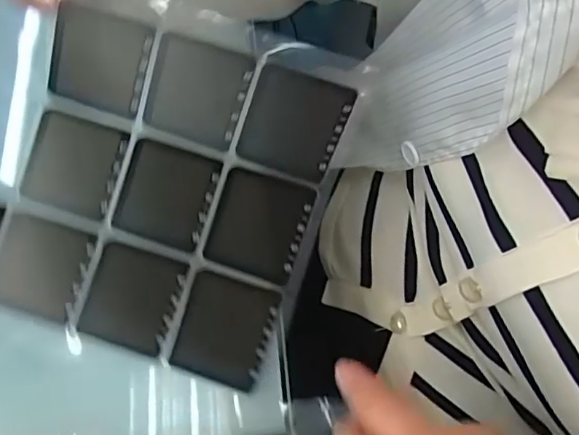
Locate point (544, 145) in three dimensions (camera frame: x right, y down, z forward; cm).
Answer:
(11.8, -3.5, 25.6)

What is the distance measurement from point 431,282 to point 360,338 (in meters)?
0.07

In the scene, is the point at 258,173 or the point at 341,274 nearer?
the point at 258,173

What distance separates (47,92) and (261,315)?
0.17 metres

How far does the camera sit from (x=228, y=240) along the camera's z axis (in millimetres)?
287

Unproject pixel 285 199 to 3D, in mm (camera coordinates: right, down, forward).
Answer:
(-3, -10, 286)

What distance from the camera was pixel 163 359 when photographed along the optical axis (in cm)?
28.1

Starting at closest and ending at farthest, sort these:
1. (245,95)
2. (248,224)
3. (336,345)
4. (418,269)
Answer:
(245,95)
(248,224)
(418,269)
(336,345)

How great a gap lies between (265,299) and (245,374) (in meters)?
0.04

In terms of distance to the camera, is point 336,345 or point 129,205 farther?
point 336,345

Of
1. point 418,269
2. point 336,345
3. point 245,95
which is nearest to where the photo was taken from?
point 245,95

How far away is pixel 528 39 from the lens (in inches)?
8.82

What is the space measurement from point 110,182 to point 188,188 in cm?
4.3

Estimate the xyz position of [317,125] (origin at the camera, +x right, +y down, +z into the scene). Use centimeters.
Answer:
(1.4, -4.8, 26.9)

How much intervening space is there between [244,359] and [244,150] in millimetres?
112

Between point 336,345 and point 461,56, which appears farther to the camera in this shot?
point 336,345

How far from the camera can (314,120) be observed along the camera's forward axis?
0.879 ft

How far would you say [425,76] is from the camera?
32.5 cm

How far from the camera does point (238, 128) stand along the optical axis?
270 mm

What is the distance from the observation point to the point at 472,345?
35.3 cm

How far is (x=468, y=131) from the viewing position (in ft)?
0.95

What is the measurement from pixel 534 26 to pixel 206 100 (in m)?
0.15

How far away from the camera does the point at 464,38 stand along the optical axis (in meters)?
0.28
